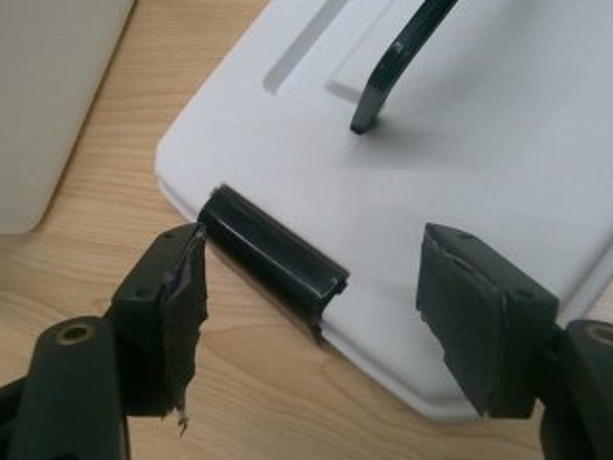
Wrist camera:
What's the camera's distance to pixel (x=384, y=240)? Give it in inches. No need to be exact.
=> 6 inches
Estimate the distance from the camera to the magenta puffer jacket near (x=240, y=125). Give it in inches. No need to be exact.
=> There isn't a magenta puffer jacket in this view.
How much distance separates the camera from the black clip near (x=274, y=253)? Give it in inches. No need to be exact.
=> 6 inches
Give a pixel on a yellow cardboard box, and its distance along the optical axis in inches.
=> I don't see a yellow cardboard box.
